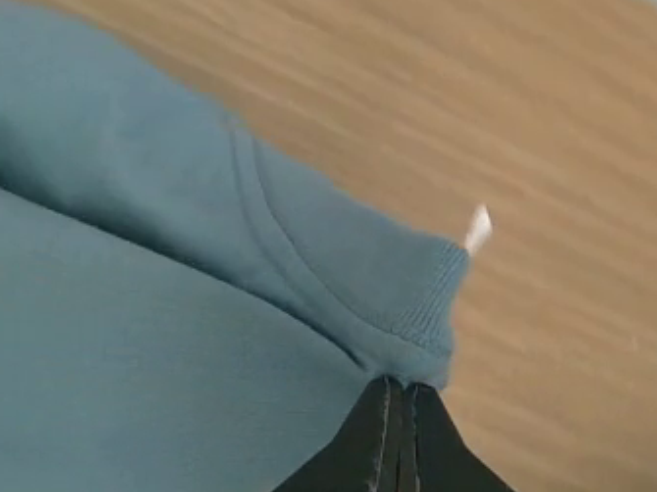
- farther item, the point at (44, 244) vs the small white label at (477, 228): The small white label at (477, 228)
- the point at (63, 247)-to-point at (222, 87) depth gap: 0.11 m
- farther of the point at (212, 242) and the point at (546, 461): The point at (546, 461)
